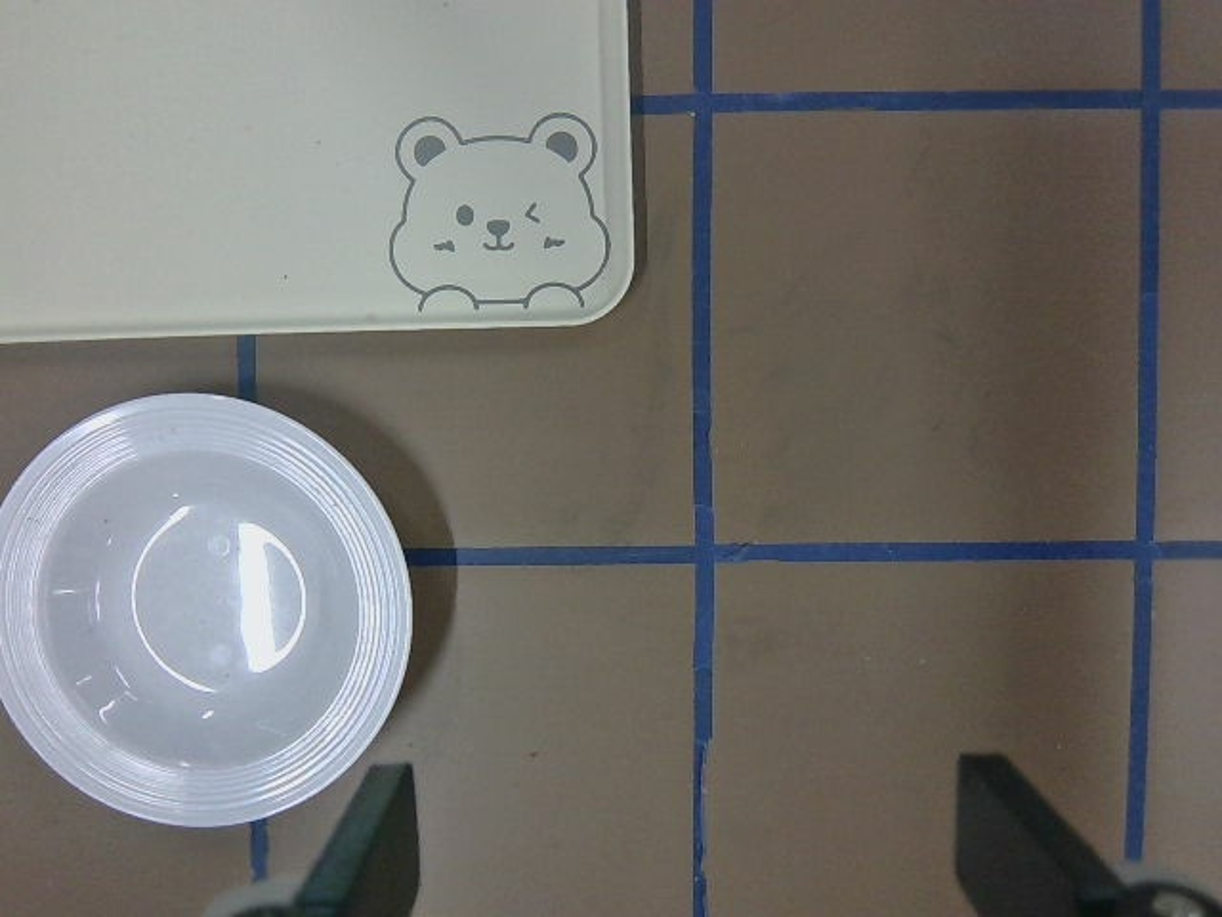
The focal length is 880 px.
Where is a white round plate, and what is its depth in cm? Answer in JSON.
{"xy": [205, 593], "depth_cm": 47.8}
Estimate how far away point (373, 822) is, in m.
0.125
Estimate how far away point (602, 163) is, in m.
0.466
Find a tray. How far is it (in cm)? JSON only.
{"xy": [249, 167], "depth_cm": 46.6}
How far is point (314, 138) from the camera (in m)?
0.465
